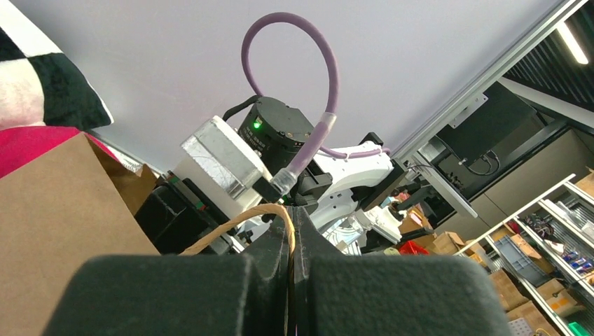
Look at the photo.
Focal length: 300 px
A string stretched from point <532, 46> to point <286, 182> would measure 768 mm.
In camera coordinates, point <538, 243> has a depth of 3258 mm.
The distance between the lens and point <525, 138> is 4440 mm.
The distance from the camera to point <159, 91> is 684 mm.
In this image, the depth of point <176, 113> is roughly 712 mm.
